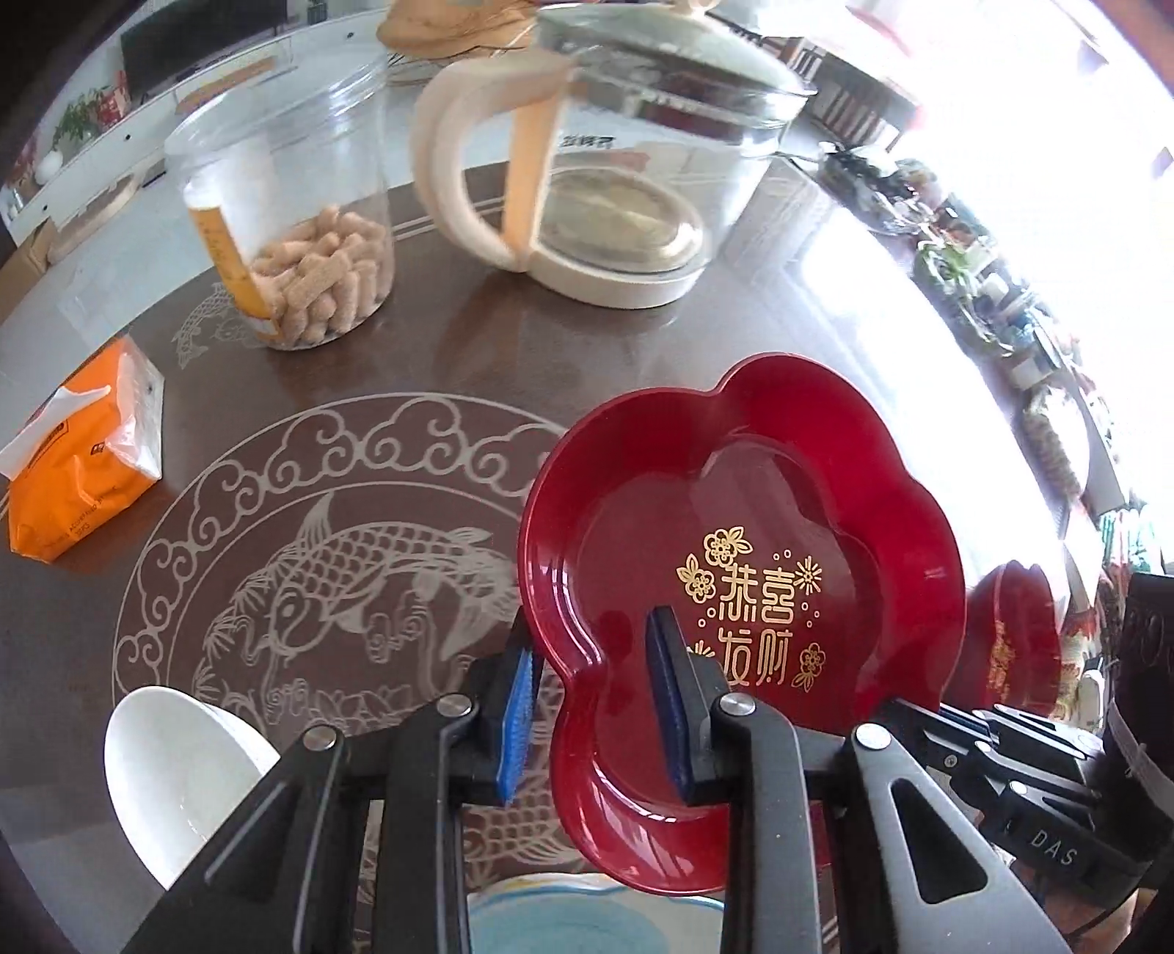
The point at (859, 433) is 10.4 cm above the table.
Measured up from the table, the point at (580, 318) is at 0.0 cm.
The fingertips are 8.3 cm off the table.
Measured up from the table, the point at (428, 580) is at 0.0 cm.
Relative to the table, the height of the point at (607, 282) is 2.2 cm.
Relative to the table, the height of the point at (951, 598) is 11.0 cm.
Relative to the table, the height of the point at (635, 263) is 2.8 cm.
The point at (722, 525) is 7.7 cm above the table.
